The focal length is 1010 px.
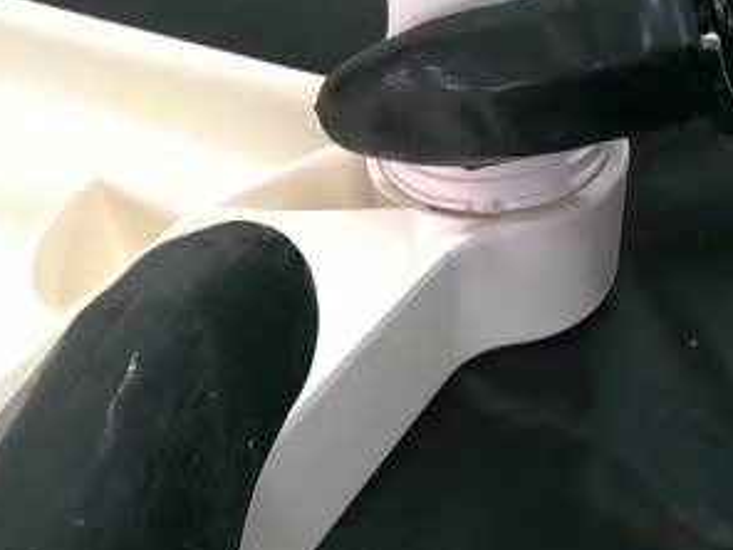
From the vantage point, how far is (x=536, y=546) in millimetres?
166

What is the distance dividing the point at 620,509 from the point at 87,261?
0.114 m

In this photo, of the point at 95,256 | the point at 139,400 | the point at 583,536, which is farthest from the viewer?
the point at 95,256

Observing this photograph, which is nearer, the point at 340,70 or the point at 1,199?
the point at 340,70

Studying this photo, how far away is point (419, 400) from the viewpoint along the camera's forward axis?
0.609ft

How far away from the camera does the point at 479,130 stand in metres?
0.151

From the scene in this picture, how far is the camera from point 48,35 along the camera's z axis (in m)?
0.246

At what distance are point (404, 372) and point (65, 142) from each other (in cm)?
10.9

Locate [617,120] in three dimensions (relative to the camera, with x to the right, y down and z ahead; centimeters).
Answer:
(3.8, -2.3, 14.8)

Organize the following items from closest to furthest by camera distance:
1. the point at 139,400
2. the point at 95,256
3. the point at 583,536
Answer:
the point at 139,400
the point at 583,536
the point at 95,256

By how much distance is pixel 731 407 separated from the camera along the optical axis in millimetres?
180

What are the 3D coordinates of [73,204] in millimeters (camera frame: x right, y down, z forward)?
(-59, -15, 212)

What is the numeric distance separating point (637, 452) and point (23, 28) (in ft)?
0.579

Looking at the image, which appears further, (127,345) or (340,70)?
(340,70)

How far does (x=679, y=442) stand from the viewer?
0.176m

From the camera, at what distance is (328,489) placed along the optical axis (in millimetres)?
167

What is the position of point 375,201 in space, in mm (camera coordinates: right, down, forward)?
(2, -14, 194)

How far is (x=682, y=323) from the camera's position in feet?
0.644

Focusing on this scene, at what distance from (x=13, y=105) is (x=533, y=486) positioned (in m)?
0.162

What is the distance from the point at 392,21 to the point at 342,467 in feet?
0.250

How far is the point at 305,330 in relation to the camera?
0.327ft

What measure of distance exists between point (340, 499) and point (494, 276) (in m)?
0.047
